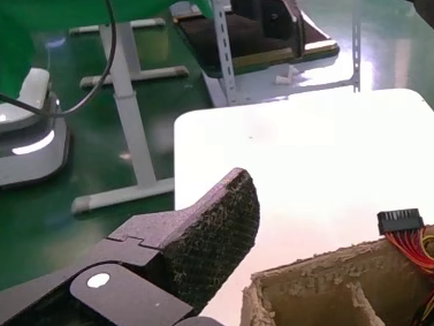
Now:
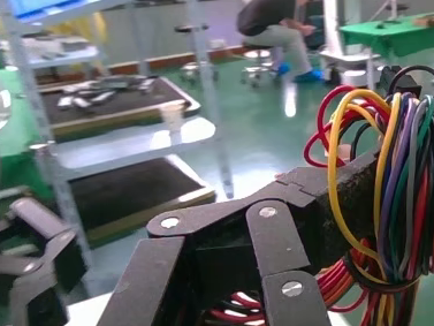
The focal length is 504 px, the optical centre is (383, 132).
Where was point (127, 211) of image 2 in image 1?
[261, 48]
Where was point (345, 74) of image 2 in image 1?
out of view
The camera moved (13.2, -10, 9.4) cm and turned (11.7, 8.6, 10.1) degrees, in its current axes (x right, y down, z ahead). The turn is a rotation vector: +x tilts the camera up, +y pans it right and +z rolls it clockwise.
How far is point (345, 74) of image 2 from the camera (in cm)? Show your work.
Same point in image 1: out of view, so can't triangulate
Depth by eye ≈ 435.5 cm
